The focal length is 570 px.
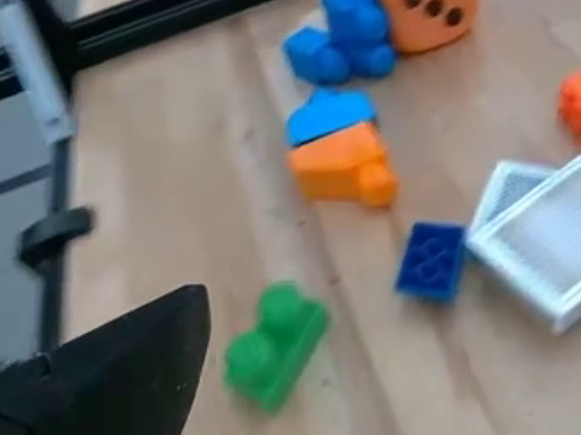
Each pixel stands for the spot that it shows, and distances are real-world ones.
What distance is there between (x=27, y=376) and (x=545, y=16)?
0.497 metres

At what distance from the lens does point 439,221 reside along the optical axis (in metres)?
0.357

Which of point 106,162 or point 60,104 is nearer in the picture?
point 106,162

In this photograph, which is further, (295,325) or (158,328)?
(295,325)

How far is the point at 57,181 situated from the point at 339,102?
255 millimetres

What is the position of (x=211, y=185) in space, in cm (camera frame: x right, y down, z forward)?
(-5.9, -2.5, 44.4)

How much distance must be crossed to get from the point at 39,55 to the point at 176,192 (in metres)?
0.215

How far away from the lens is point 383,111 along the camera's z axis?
441mm

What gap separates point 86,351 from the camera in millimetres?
79

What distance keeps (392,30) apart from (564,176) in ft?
0.695

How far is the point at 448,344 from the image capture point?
11.98 inches

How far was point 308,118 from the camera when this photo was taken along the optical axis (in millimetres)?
411

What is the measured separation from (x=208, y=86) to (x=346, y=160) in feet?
0.686

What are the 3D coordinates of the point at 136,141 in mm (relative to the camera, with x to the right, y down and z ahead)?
(-131, -66, 508)

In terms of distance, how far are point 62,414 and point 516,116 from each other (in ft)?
1.284

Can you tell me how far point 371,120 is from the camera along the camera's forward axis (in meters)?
0.397

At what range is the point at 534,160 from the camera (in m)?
0.366

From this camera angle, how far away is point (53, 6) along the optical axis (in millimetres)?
573

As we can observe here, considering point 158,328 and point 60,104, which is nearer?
point 158,328

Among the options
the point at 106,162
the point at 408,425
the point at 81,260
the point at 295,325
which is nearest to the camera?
the point at 408,425

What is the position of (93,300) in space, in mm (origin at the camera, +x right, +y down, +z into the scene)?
(-132, 57, 405)

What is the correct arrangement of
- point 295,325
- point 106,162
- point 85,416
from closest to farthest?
point 85,416, point 295,325, point 106,162

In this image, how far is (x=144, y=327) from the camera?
3.43 inches
